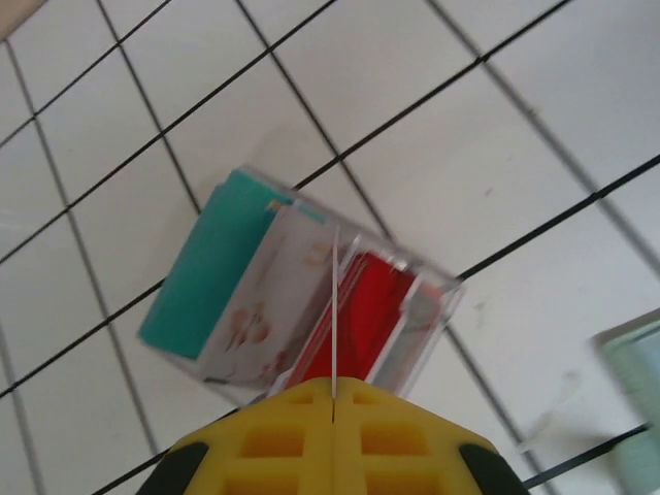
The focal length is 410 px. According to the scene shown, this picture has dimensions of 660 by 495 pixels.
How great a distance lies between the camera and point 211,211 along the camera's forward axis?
7.52 inches

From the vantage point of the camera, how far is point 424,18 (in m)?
0.249

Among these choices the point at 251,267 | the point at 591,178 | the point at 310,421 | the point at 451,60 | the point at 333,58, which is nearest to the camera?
the point at 310,421

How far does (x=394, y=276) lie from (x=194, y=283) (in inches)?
3.67

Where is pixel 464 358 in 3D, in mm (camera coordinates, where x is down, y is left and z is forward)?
(56, -71, 212)

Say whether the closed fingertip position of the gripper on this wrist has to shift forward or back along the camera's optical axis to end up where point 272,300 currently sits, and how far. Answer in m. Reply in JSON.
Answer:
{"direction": "forward", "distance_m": 0.098}

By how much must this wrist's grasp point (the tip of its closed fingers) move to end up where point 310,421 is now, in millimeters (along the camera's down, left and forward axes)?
(-4, 4, -22)

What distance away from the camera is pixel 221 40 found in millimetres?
296

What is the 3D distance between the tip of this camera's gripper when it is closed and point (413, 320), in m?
0.106

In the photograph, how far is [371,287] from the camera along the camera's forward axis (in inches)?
7.40

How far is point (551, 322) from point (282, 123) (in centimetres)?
19.7

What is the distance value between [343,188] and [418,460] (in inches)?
7.86

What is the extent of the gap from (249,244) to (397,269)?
0.230 ft

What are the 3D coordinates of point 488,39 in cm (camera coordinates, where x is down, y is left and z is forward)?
(-12.2, -9.3, 23.4)

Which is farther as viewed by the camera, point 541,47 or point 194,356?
point 541,47

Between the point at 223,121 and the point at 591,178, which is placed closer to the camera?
the point at 591,178

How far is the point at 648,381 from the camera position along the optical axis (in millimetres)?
182

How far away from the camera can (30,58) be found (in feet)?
1.186

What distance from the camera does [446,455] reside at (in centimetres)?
6.1

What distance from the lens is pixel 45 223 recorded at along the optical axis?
32.3cm

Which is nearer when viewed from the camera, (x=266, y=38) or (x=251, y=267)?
(x=251, y=267)

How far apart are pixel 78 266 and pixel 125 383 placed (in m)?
0.097

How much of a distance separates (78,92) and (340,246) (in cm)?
28.7

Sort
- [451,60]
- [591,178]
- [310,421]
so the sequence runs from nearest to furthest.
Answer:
[310,421], [591,178], [451,60]

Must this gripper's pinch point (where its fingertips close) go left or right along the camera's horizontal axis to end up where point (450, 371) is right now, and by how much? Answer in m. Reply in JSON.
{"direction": "right", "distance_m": 0.062}

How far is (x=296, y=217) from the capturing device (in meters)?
0.188

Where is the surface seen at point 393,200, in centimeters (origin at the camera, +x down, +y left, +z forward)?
(-2.9, -3.8, 23.7)
